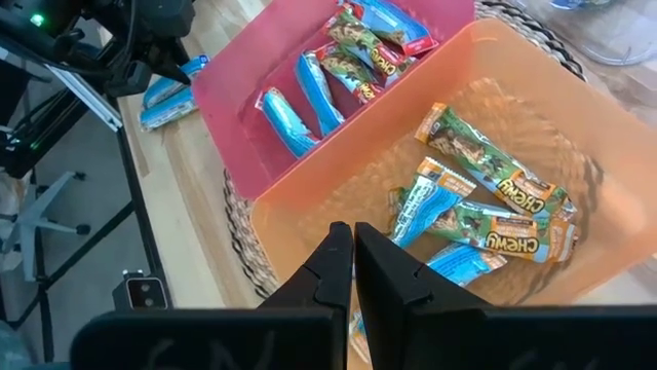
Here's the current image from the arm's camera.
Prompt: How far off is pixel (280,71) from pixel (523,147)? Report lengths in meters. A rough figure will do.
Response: 0.28 m.

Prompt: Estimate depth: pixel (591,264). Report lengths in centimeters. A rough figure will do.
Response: 23 cm.

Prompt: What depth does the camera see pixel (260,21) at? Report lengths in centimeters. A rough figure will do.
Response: 37 cm.

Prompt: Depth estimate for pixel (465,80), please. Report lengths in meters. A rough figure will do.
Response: 0.30 m.

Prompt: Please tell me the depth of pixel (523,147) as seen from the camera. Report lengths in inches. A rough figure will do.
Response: 11 in.

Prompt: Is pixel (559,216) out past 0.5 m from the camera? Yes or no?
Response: No.

